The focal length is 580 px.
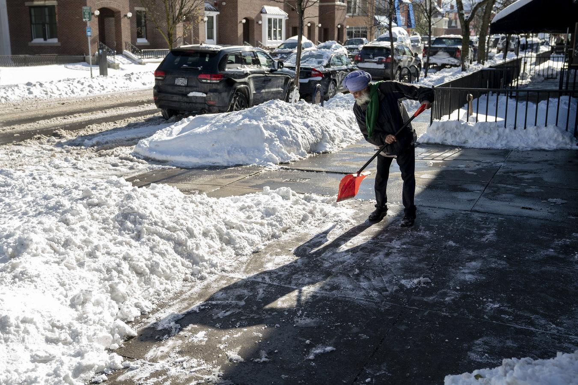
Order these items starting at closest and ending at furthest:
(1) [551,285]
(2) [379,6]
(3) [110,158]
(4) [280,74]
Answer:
1. (1) [551,285]
2. (3) [110,158]
3. (4) [280,74]
4. (2) [379,6]

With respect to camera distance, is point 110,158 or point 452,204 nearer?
point 452,204

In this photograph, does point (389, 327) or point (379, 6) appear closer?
point (389, 327)

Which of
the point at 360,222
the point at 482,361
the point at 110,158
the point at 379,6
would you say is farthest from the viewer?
the point at 379,6

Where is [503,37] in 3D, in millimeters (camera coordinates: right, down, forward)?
(21894, -15782, 59594)

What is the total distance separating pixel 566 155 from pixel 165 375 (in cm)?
834

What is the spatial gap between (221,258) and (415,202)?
290 centimetres

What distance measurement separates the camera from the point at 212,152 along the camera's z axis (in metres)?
9.73

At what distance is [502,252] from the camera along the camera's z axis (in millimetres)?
5523

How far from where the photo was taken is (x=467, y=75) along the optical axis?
15344 millimetres

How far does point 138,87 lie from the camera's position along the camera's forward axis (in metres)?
24.4

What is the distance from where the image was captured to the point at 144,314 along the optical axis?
4.47 metres

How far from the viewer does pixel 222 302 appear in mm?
4645

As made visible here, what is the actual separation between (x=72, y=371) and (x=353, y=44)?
4195cm

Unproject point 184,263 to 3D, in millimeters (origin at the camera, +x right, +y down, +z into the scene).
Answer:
(-925, 633, 5188)

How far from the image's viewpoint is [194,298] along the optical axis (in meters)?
4.72

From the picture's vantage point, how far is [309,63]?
18.2m

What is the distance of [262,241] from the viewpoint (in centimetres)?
594

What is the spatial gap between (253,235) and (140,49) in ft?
112

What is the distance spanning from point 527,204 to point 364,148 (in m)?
4.21

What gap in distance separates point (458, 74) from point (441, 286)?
2138 centimetres

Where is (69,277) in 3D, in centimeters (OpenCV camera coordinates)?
(-169, 66, 451)

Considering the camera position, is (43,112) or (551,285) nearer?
(551,285)
